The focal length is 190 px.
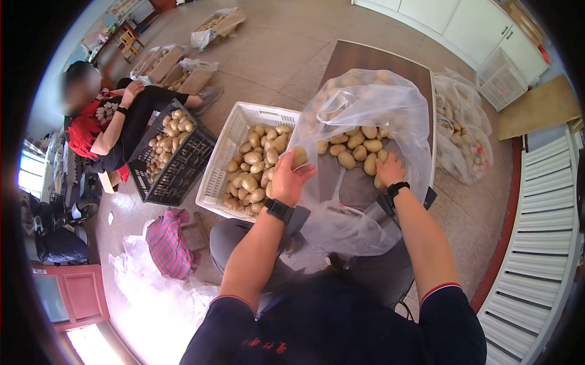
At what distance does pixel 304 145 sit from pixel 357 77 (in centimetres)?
37.6

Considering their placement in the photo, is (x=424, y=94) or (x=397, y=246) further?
(x=424, y=94)

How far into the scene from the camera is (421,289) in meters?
0.278

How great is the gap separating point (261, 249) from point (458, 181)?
113.8 cm

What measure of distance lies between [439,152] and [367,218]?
666 millimetres

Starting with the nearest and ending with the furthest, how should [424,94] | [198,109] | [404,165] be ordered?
[404,165], [424,94], [198,109]

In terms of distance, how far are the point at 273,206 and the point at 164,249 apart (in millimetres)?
693

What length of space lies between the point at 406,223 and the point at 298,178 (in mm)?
292

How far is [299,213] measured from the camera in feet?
1.346

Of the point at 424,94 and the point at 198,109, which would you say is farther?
the point at 198,109

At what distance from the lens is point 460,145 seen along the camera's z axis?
2.665 feet

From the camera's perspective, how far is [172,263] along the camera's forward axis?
66.5 centimetres

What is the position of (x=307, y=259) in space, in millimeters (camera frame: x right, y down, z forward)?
(7, 333, 870)

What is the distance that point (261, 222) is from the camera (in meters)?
0.398

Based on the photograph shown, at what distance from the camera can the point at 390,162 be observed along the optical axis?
55.2 cm

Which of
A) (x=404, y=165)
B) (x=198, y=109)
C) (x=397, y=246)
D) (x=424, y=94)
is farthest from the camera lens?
(x=198, y=109)

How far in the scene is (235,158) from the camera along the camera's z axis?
0.839m

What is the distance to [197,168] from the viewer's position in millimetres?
918

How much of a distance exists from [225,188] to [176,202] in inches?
14.98

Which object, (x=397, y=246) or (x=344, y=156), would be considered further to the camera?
(x=344, y=156)

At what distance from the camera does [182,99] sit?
794 millimetres

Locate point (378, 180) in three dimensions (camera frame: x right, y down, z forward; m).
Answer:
(0.233, -0.034, 0.576)

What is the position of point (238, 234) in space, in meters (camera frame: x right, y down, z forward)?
(-0.167, 0.106, 0.433)
